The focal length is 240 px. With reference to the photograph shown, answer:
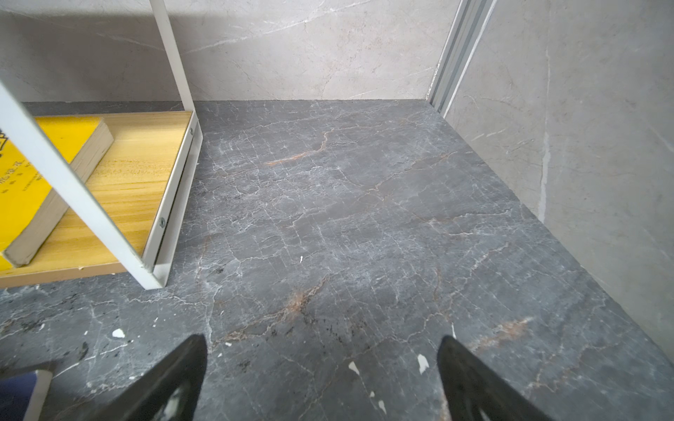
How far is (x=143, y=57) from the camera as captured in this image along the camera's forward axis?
34.8 cm

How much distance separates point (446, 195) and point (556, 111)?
168 millimetres

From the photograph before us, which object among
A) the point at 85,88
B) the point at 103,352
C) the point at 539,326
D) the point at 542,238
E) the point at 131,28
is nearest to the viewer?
the point at 103,352

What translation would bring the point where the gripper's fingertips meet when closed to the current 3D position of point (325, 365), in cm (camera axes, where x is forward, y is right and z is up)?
(6.2, 0.4, -4.5)

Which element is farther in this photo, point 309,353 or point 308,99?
point 308,99

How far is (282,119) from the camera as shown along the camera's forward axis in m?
0.362

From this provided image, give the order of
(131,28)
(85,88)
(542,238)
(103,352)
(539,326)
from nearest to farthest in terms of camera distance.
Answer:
(103,352) < (539,326) < (542,238) < (131,28) < (85,88)

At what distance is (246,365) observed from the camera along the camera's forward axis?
0.505ft

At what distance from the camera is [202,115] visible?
0.355m

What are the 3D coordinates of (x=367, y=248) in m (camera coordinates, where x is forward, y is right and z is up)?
(0.218, 0.042, -0.032)

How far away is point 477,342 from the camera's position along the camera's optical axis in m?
0.171

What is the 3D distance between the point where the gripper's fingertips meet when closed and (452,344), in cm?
4.9

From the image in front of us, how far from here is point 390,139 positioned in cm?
34.2

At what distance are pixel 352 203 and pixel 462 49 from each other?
0.343 meters

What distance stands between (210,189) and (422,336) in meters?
0.235

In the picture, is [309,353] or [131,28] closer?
[309,353]

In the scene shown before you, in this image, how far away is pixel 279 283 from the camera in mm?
191

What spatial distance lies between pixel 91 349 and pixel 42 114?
1.224 feet

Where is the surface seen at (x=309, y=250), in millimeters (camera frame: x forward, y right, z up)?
(212, -12, -33)

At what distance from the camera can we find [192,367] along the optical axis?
7.4 centimetres

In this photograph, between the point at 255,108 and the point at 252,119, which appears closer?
the point at 252,119

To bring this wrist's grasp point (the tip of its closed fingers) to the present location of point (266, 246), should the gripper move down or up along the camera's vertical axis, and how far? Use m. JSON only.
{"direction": "up", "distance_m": 0.021}

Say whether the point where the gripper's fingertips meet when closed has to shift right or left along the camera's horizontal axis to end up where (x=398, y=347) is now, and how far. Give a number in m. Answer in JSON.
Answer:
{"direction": "right", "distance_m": 0.055}

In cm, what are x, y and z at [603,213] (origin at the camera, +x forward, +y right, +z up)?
(24.4, 29.1, -0.2)

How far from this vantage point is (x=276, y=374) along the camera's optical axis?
0.498 feet

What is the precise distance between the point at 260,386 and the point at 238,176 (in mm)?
195

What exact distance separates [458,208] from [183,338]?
27.6cm
